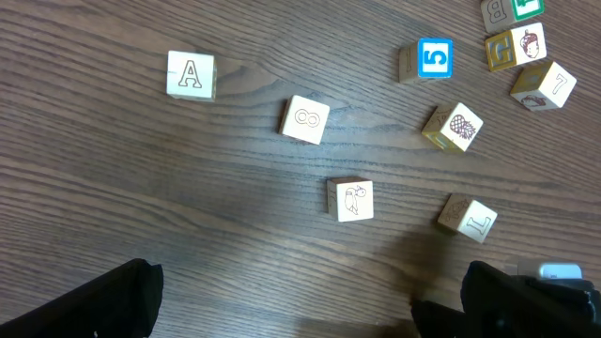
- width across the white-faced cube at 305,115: 3.1cm.
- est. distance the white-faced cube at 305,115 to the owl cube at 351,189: 6.7cm.
